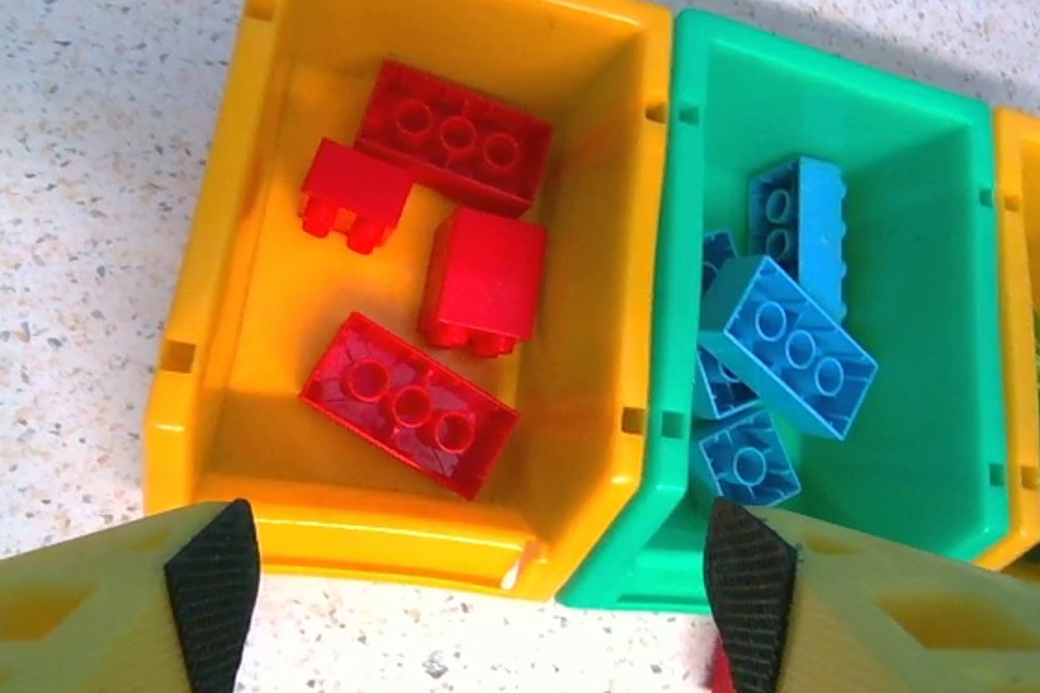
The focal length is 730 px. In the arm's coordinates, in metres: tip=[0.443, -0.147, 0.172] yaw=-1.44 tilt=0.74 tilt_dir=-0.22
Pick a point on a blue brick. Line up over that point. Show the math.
Blue brick: at (764, 327)
Where the gripper would land: (345, 474)
Gap right in the image: about 0.135 m
Gap up in the image: about 0.050 m
Image right, in the arm's axes = (cos(yaw), sin(yaw)) = (cos(-1.44), sin(-1.44)) = (0.130, -0.991)
Image up, in the arm's axes = (-sin(yaw), cos(yaw)) = (0.991, 0.130)
Move = gap right * image right + gap up * image up = 0.135 * (0.130, -0.991) + 0.050 * (0.991, 0.130) = (0.067, -0.127) m
Goal = tip + move = (0.443, -0.147) + (0.067, -0.127) = (0.510, -0.274) m
Distance to move = sqrt(0.067^2 + (-0.127)^2) = 0.144 m
Lined up before the move (within 0.02 m)? 0.144 >= 0.02, so no
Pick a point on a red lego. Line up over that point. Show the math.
Red lego: at (467, 145)
Where the gripper would land: (345, 474)
Gap right in the image: about 0.035 m
Gap up in the image: about 0.111 m
Image right, in the arm's axes = (cos(yaw), sin(yaw)) = (cos(-1.44), sin(-1.44)) = (0.130, -0.991)
Image up, in the arm's axes = (-sin(yaw), cos(yaw)) = (0.991, 0.130)
Move = gap right * image right + gap up * image up = 0.035 * (0.130, -0.991) + 0.111 * (0.991, 0.130) = (0.115, -0.020) m
Goal = tip + move = (0.443, -0.147) + (0.115, -0.020) = (0.558, -0.167) m
Distance to move = sqrt(0.115^2 + (-0.020)^2) = 0.117 m
Lined up before the move (within 0.02 m)? 0.117 >= 0.02, so no
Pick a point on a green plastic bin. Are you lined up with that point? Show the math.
Green plastic bin: at (916, 472)
Where the gripper would land: (345, 474)
Gap right in the image: about 0.180 m
Gap up in the image: about 0.002 m
Image right, in the arm's axes = (cos(yaw), sin(yaw)) = (cos(-1.44), sin(-1.44)) = (0.130, -0.991)
Image up, in the arm's axes = (-sin(yaw), cos(yaw)) = (0.991, 0.130)
Move = gap right * image right + gap up * image up = 0.180 * (0.130, -0.991) + 0.002 * (0.991, 0.130) = (0.025, -0.178) m
Goal = tip + move = (0.443, -0.147) + (0.025, -0.178) = (0.468, -0.325) m
Distance to move = sqrt(0.025^2 + (-0.178)^2) = 0.180 m
Lined up (within 0.02 m)? 0.180 >= 0.02, so no
